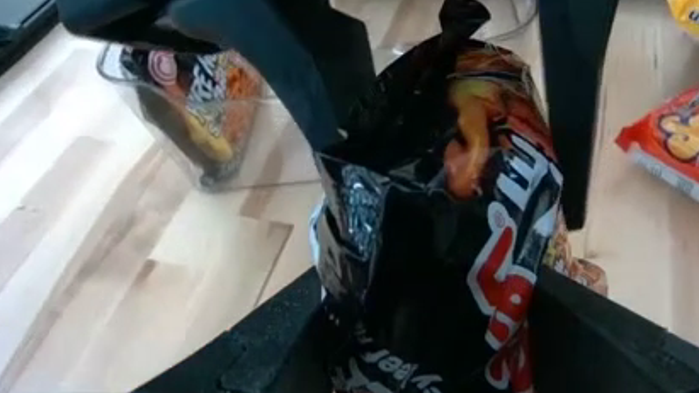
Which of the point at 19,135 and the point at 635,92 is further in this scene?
the point at 19,135

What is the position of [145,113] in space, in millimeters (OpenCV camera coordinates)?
(-122, -50, 338)

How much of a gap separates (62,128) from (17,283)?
0.153 m

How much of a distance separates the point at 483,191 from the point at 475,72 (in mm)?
31

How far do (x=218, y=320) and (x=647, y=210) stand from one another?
0.258m

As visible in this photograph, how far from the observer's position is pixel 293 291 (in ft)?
0.301

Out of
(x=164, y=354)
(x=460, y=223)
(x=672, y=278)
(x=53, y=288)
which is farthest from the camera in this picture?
(x=53, y=288)

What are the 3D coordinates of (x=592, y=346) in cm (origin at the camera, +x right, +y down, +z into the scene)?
(3.3, 2.1, 7.4)

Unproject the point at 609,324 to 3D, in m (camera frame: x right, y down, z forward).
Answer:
(0.037, 0.018, 0.075)

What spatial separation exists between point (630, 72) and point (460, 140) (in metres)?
0.361

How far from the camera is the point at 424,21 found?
1.556ft

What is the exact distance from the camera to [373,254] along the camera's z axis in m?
0.086

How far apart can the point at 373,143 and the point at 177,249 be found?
295 mm

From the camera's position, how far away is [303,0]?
143mm

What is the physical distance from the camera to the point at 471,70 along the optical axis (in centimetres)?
10.7

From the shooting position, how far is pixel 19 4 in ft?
8.343

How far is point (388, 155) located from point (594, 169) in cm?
29.0

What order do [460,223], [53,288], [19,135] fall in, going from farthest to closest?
[19,135] → [53,288] → [460,223]

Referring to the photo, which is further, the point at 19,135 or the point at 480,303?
the point at 19,135

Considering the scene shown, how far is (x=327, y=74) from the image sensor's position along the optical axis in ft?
0.459

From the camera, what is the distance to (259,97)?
358 mm

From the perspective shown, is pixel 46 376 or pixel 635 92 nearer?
pixel 46 376

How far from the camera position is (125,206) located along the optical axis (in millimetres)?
395
